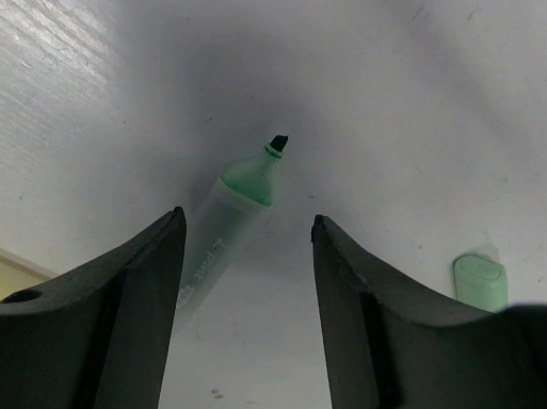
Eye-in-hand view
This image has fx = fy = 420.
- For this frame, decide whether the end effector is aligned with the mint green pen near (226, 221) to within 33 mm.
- Yes
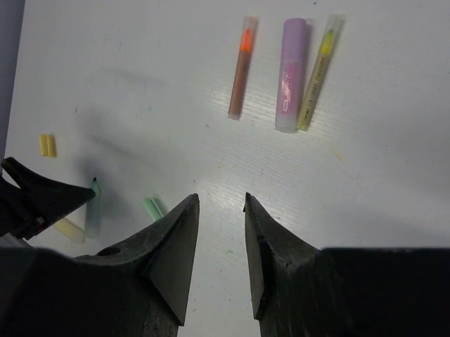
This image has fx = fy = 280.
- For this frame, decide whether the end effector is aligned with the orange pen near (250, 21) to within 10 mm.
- No
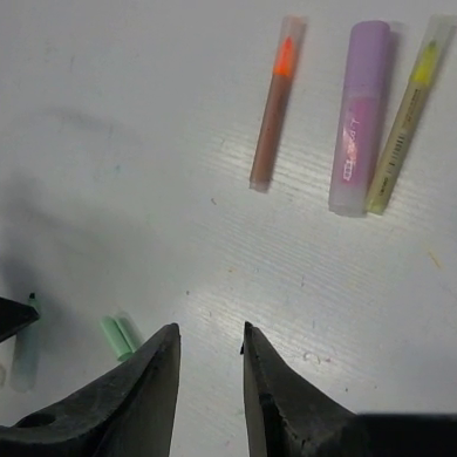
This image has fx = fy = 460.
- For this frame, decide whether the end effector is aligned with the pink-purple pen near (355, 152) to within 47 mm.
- No
